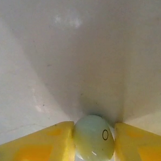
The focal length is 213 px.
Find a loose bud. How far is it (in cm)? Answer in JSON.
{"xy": [94, 140], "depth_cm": 8.0}
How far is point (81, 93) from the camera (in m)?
0.085
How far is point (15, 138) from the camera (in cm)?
13.1
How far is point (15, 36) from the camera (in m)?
0.079
